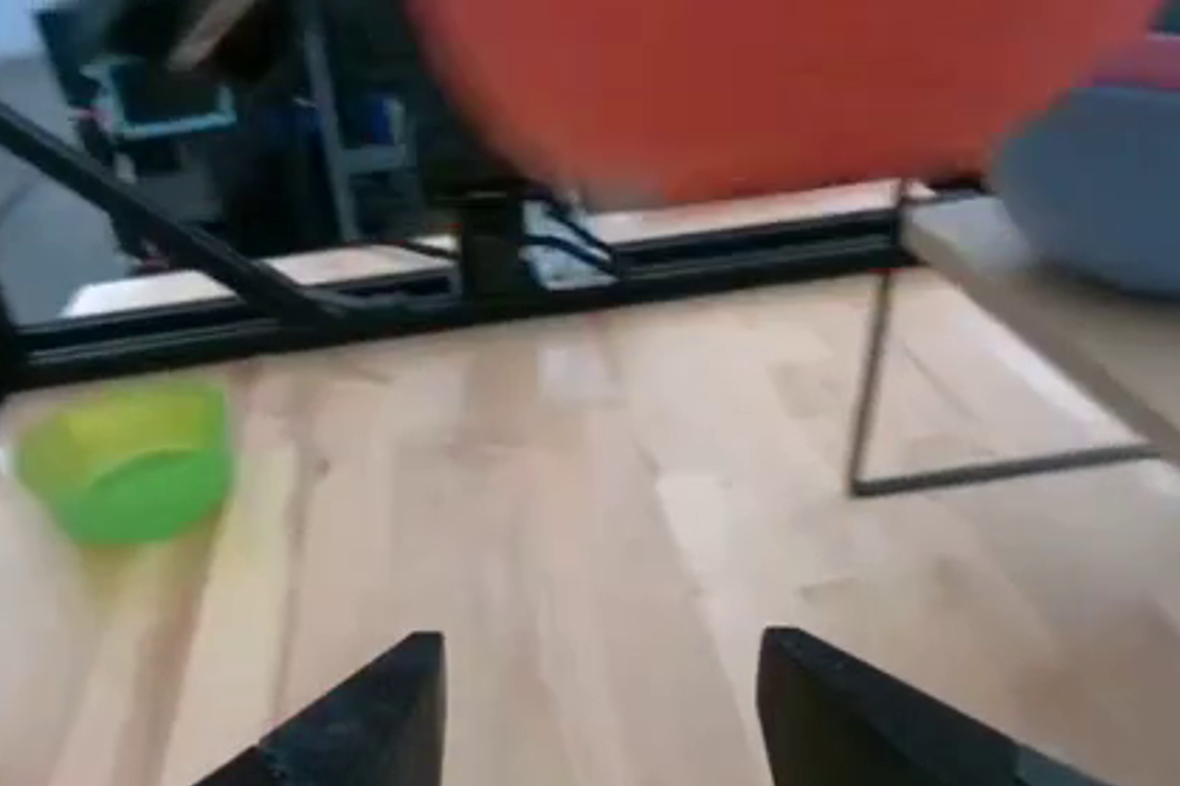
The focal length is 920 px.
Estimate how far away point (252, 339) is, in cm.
62.6
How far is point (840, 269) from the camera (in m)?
0.641
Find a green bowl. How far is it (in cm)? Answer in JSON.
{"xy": [122, 438], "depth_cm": 53.3}
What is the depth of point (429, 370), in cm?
59.4
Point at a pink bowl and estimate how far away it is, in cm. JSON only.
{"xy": [1172, 63], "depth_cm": 22.7}
